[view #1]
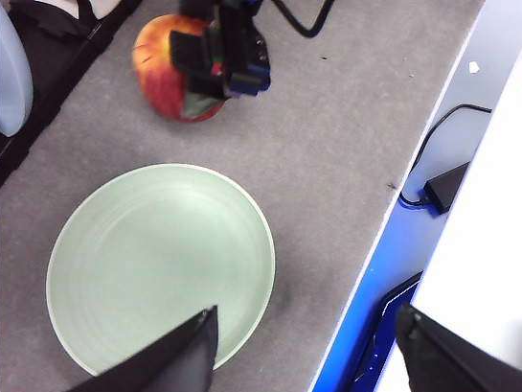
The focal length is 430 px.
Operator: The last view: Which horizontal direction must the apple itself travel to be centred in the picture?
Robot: right
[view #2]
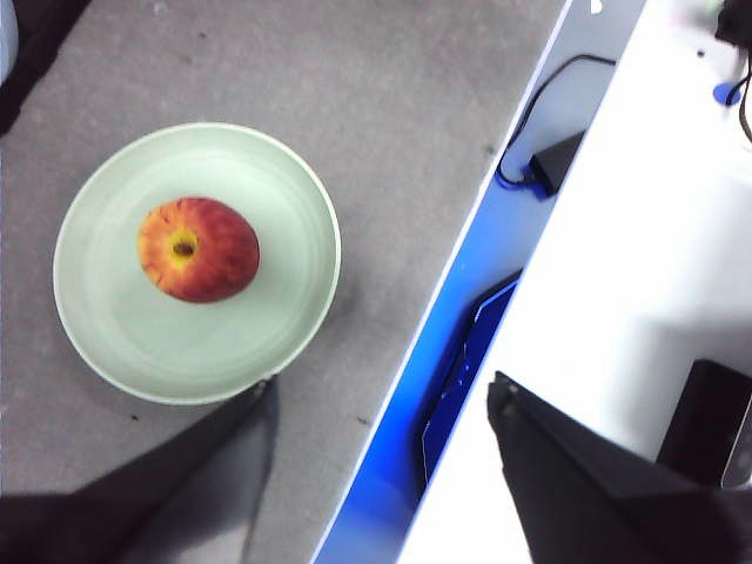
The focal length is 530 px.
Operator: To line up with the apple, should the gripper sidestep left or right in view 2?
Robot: left
